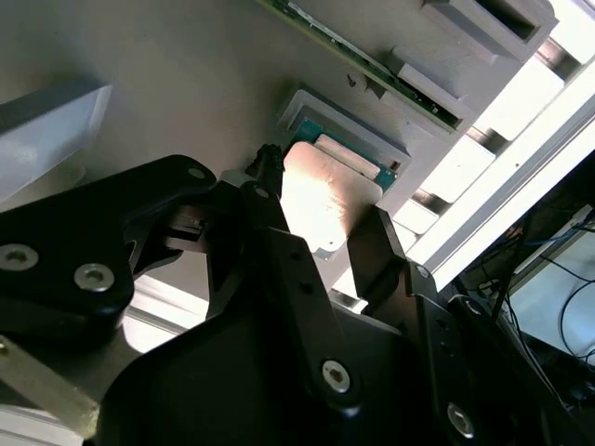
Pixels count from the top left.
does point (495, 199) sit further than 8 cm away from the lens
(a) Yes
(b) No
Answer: (a) Yes
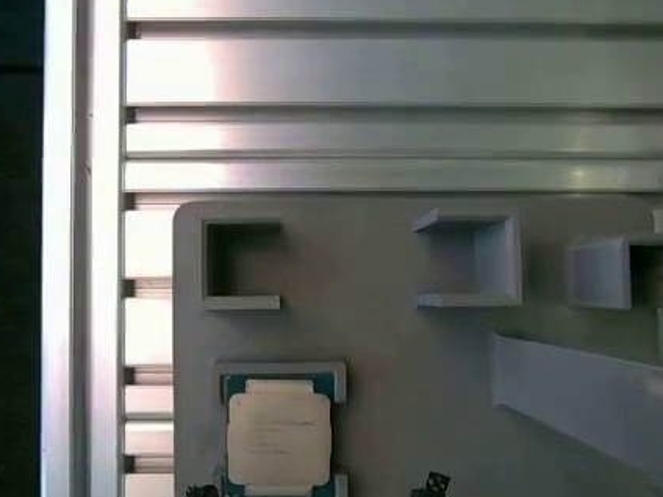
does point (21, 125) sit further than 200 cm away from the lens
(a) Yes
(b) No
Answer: (b) No
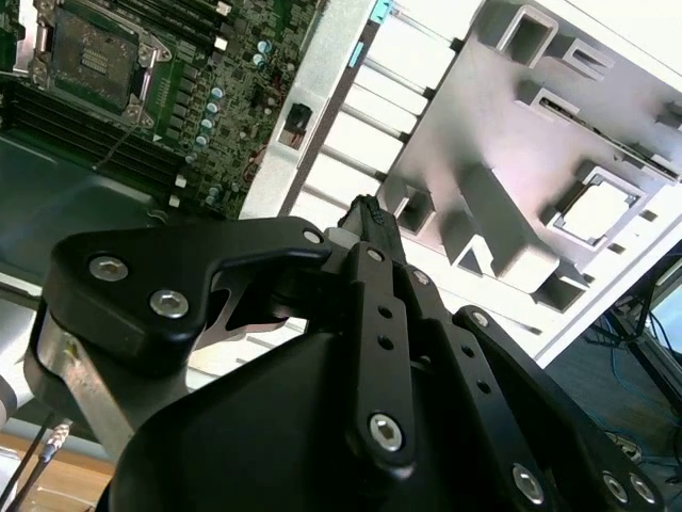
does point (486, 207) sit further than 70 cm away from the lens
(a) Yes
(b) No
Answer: (b) No
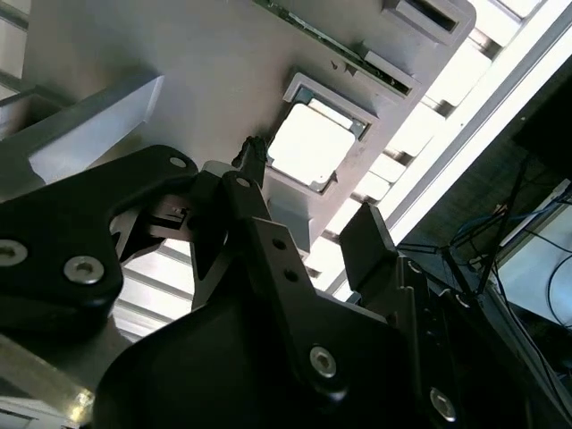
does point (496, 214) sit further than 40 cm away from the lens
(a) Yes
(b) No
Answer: (a) Yes
